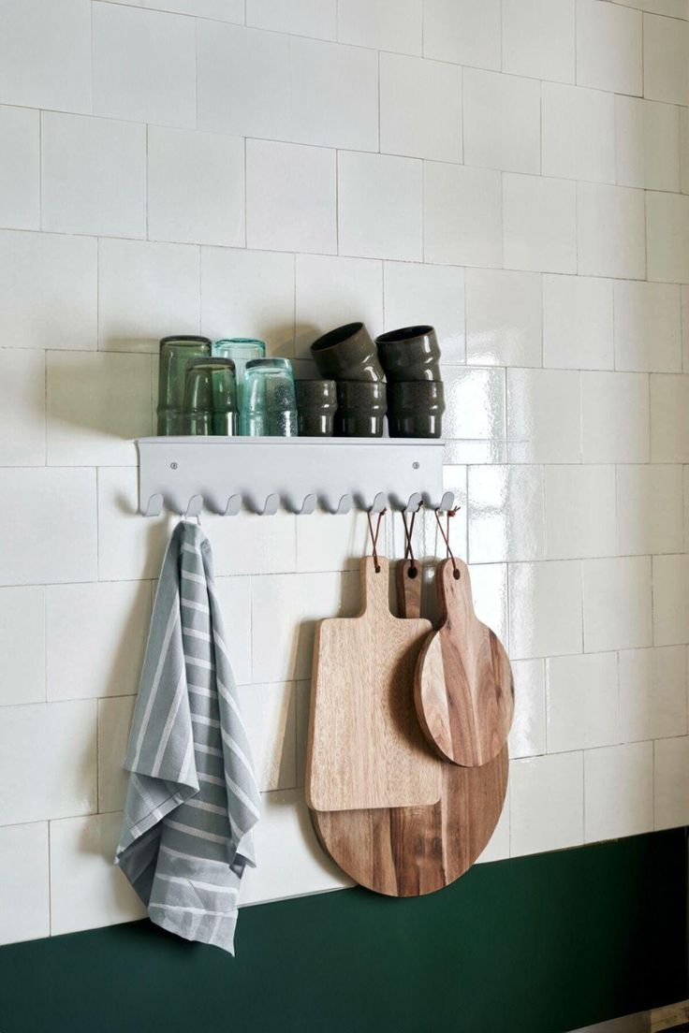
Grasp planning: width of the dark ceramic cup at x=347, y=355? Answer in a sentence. A grasp on the dark ceramic cup at x=347, y=355 requires a jaw opening of about 0.07 meters.
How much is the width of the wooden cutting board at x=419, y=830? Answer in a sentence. The width across the wooden cutting board at x=419, y=830 works out to 0.23 meters.
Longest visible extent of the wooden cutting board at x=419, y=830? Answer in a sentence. The actual length of the wooden cutting board at x=419, y=830 is close to 0.42 meters.
